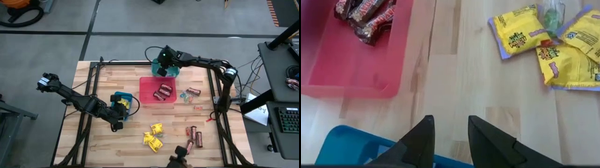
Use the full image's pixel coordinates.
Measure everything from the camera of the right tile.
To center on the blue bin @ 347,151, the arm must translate left.
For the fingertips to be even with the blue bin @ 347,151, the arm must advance 11.1 cm.
